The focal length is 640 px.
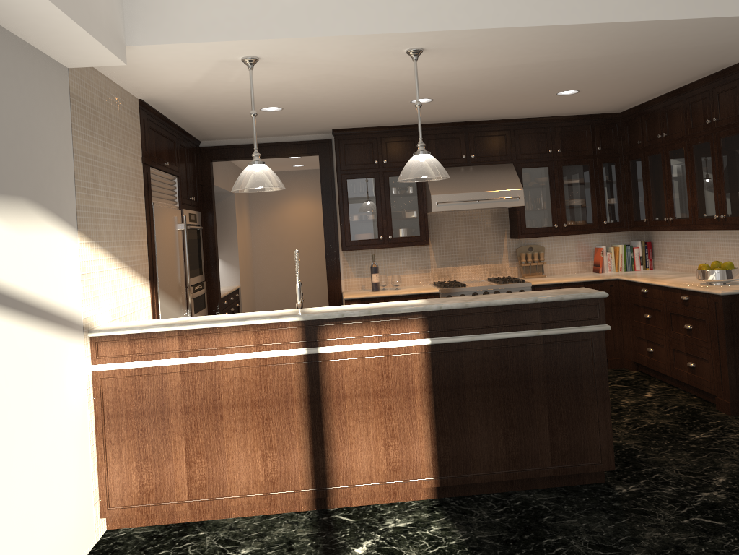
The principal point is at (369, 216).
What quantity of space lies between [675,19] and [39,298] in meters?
3.60

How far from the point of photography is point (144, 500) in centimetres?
342

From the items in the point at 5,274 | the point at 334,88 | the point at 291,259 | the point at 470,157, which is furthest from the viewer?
the point at 291,259

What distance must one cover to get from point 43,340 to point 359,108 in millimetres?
3350

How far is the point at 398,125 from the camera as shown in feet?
21.5

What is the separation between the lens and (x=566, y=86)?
5.20 m

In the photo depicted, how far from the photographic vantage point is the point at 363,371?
3503mm

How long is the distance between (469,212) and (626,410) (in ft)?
8.74

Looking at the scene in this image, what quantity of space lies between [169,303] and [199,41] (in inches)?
96.3

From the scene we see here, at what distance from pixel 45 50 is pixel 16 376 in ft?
4.99

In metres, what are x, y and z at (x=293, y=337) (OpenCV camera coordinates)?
(-0.42, 0.66, 3.49)

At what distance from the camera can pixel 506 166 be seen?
6605mm

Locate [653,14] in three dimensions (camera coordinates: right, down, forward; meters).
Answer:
(1.59, -1.13, 3.57)

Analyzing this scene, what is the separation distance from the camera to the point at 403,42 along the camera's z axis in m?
3.68

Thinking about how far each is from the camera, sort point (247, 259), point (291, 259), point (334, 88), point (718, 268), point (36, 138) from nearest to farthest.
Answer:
point (36, 138) → point (334, 88) → point (718, 268) → point (247, 259) → point (291, 259)

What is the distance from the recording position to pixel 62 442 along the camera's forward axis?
3003 mm

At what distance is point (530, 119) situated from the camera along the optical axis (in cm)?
666

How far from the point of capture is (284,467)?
136 inches

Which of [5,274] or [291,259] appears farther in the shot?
[291,259]

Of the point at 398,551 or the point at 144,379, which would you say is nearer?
the point at 398,551

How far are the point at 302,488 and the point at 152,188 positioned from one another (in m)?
2.59

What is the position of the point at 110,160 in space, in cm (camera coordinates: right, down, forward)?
(-160, -35, 394)

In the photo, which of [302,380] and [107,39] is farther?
[302,380]
